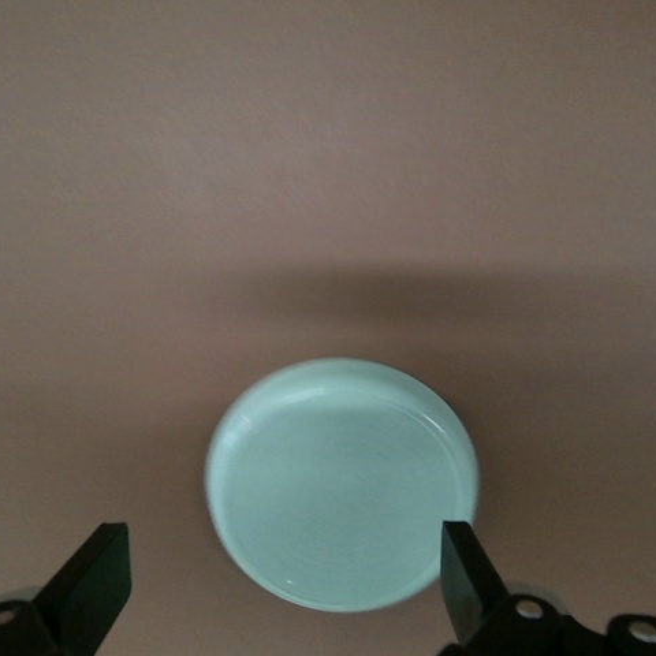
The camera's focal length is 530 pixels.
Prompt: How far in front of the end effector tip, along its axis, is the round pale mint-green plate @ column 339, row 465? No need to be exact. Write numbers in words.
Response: One hundred seventy-six millimetres

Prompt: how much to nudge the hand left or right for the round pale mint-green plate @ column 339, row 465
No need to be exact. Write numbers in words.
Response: Right twenty-four millimetres

